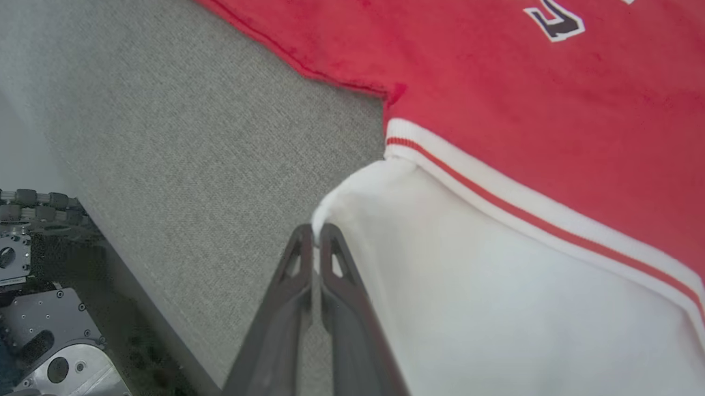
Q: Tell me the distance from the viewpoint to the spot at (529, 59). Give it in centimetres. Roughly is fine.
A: 15 centimetres
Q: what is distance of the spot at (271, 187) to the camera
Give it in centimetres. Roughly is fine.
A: 15 centimetres
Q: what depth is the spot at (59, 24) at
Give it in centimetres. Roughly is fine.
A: 18 centimetres
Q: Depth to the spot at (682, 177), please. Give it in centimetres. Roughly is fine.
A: 13 centimetres
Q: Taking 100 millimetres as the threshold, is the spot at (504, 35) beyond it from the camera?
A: Yes
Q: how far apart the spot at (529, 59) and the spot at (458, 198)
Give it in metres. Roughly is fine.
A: 0.07 metres
